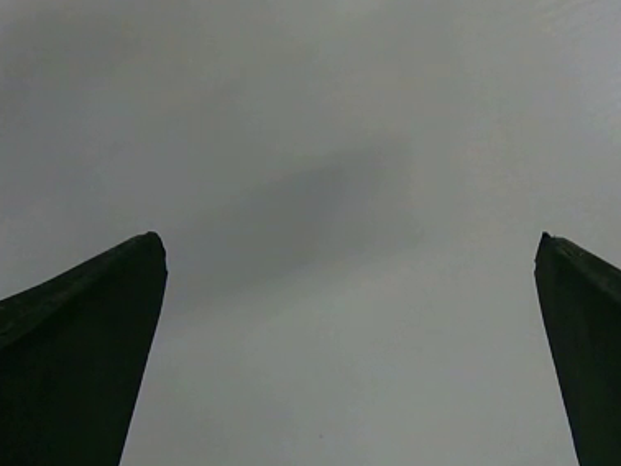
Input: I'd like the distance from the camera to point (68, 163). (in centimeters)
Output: I'd estimate 25.5 cm.
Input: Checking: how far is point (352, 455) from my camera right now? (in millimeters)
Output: Looks like 325 mm.
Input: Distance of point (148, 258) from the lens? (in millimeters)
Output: I'd say 146 mm.
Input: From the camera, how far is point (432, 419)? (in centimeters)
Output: Point (432, 419) sits about 30.9 cm away.
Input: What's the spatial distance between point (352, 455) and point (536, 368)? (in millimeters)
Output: It comes to 100 mm.
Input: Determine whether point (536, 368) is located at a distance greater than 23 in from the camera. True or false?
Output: False.
